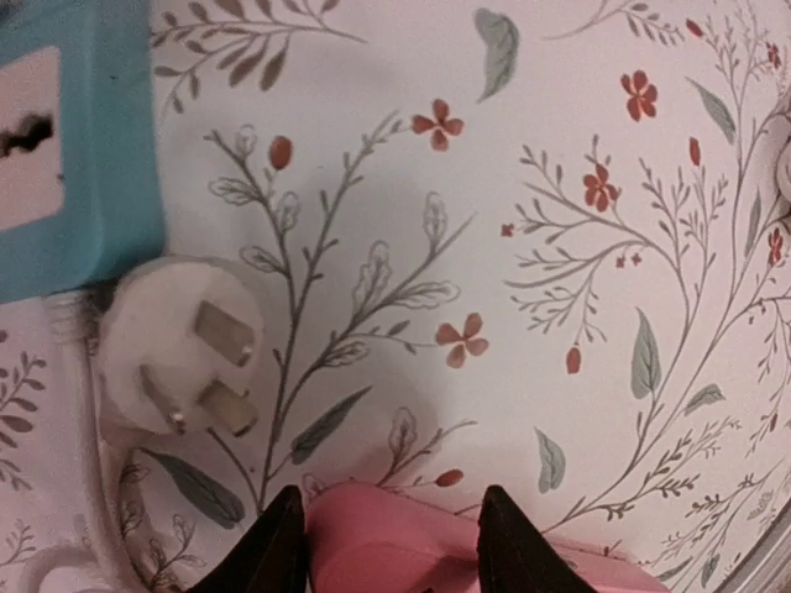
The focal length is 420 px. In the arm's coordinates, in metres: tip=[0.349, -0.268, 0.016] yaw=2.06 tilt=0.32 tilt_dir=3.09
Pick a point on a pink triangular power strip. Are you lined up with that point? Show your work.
Pink triangular power strip: pixel (389, 549)
Where the gripper would land: (392, 508)
Gap right in the image ≈ -0.003 m
Gap up in the image ≈ 0.001 m
Image right, in the arm's axes = (cos(yaw), sin(yaw)) = (cos(2.06), sin(2.06)) = (-0.470, 0.883)
Image up, in the arm's axes = (-sin(yaw), cos(yaw)) = (-0.883, -0.470)
Move = gap right × image right + gap up × image up = -0.003 × (-0.470, 0.883) + 0.001 × (-0.883, -0.470) = (0.001, -0.003) m
New position = tip + move = (0.349, -0.268) + (0.001, -0.003) = (0.350, -0.271) m
Length of the move = √(0.001² + (-0.003)²) = 0.003 m
Lined up (within 0.02 m)? 0.003 < 0.02, so yes
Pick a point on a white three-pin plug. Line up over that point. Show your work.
White three-pin plug: pixel (184, 357)
Where the gripper would land: (392, 508)
Gap right in the image ≈ -0.041 m
Gap up in the image ≈ 0.043 m
Image right, in the arm's axes = (cos(yaw), sin(yaw)) = (cos(2.06), sin(2.06)) = (-0.470, 0.883)
Image up, in the arm's axes = (-sin(yaw), cos(yaw)) = (-0.883, -0.470)
Move = gap right × image right + gap up × image up = -0.041 × (-0.470, 0.883) + 0.043 × (-0.883, -0.470) = (-0.019, -0.056) m
New position = tip + move = (0.349, -0.268) + (-0.019, -0.056) = (0.330, -0.324) m
Length of the move = √((-0.019)² + (-0.056)²) = 0.059 m
Lined up to begin with (within 0.02 m)? 0.059 ≥ 0.02, so no
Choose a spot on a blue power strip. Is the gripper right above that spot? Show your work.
Blue power strip: pixel (74, 148)
Where the gripper would land: (392, 508)
Gap right in the image ≈ -0.061 m
Gap up in the image ≈ 0.082 m
Image right, in the arm's axes = (cos(yaw), sin(yaw)) = (cos(2.06), sin(2.06)) = (-0.470, 0.883)
Image up, in the arm's axes = (-sin(yaw), cos(yaw)) = (-0.883, -0.470)
Move = gap right × image right + gap up × image up = -0.061 × (-0.470, 0.883) + 0.082 × (-0.883, -0.470) = (-0.044, -0.092) m
New position = tip + move = (0.349, -0.268) + (-0.044, -0.092) = (0.305, -0.360) m
Length of the move = √((-0.044)² + (-0.092)²) = 0.102 m
Lined up (within 0.02 m)? 0.102 ≥ 0.02, so no
